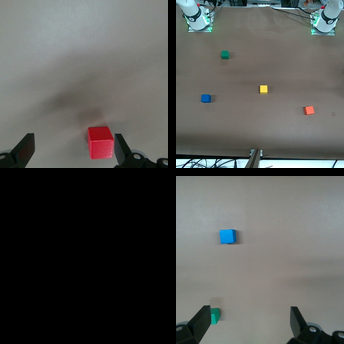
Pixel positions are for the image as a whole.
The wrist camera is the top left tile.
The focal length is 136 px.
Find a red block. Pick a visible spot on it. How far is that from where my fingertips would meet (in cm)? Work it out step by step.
Where the fingertips would meet: at (74, 136), depth ~ 16.4 cm
Red block: at (100, 142), depth ~ 28.4 cm
Ahead = object depth - fingertip depth = 28.4 - 16.4 = 12.0 cm
Right of the fingertips ~ 4.7 cm
Down from the fingertips ~ 5.8 cm
Total distance = sqrt(ahead**2 + right**2 + down**2) = sqrt(12.0**2 + 4.7**2 + 5.8**2) = 14.1 cm
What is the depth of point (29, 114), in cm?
29.9
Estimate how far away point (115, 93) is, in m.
0.303
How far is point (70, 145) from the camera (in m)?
0.333
